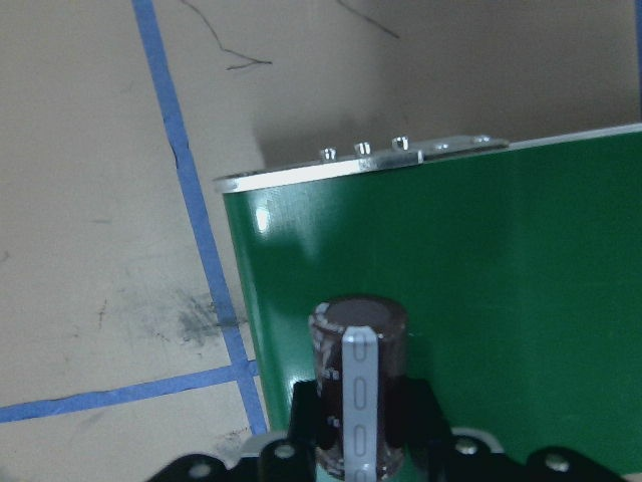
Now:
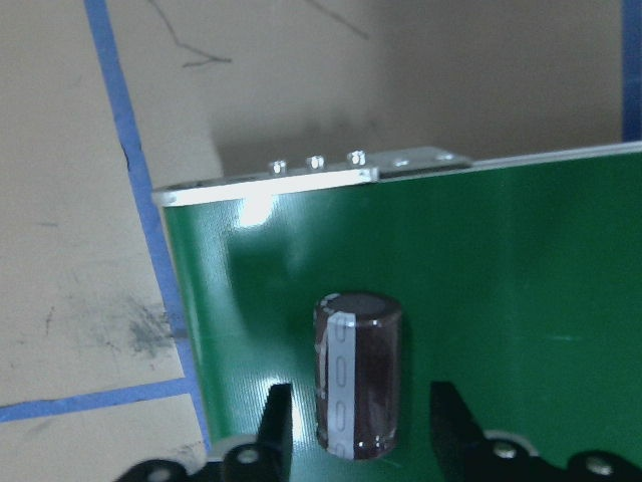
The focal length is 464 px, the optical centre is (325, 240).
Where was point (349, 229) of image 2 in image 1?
[397, 209]
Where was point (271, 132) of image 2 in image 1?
[310, 127]
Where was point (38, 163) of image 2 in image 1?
[92, 164]
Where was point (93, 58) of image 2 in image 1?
[144, 64]
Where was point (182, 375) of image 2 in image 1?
[229, 362]
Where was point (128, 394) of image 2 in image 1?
[177, 382]
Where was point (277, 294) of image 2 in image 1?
[330, 272]
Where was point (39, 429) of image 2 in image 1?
[92, 419]
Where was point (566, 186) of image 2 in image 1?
[598, 161]
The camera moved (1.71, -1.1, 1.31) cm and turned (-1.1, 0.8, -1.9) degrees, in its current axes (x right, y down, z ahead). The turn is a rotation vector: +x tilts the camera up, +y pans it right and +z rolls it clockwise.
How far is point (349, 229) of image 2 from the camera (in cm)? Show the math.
Same point in image 1: (397, 209)
Lens distortion: small
Without the rotation = (397, 209) rotated by (1.1, -0.8, 1.9) degrees = (392, 202)
Parallax in x = 392 - 349 = 43 px
Pixels from centre = 392 - 325 = 67 px
Depth = (focal length · move right - pixels from centre · move ahead) / parallax = (464 · 1.71 - 67 · 1.31) / 43 = (793.44 - 87.77) / 43 = 705.67 / 43 = 16.4 cm
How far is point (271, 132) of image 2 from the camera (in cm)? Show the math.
Same point in image 1: (310, 127)
Lens distortion: small
Without the rotation = (310, 127) rotated by (1.1, -0.8, 1.9) degrees = (307, 117)
Parallax in x = 307 - 271 = 36 px
Pixels from centre = 307 - 325 = -18 px
Depth = (focal length · move right - pixels from centre · move ahead) / parallax = (464 · 1.71 - (-18) · 1.31) / 36 = (793.44 - (-23.58)) / 36 = 817.02 / 36 = 22.7 cm
